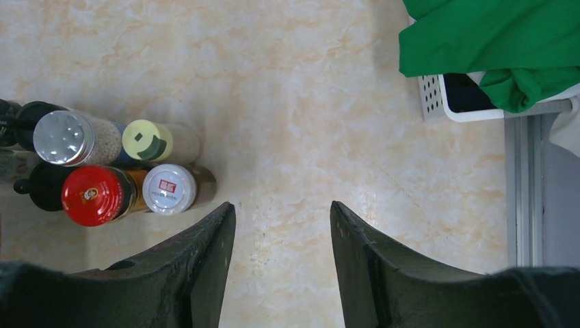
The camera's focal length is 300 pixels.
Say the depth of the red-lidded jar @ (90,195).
0.310 metres
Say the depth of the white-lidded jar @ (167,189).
0.346 metres
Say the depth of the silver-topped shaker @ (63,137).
0.300 metres
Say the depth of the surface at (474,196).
0.412 metres
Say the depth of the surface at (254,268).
0.433 metres
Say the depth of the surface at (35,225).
0.461 metres
